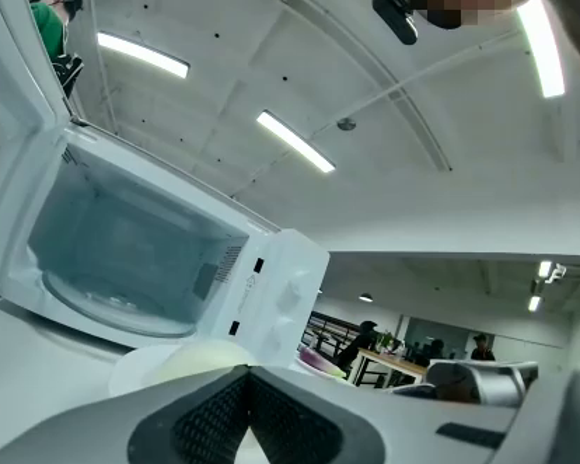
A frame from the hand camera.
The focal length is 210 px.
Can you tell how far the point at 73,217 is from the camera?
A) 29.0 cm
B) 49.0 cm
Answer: A
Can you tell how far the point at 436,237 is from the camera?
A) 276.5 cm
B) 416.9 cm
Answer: A
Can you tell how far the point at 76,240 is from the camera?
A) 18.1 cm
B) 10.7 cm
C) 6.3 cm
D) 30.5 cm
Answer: D
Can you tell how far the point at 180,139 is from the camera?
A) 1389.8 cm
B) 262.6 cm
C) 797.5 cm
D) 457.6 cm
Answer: D
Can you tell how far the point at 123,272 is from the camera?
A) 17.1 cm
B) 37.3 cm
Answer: B
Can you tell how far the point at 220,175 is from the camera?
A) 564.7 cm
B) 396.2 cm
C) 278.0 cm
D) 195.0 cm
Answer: A
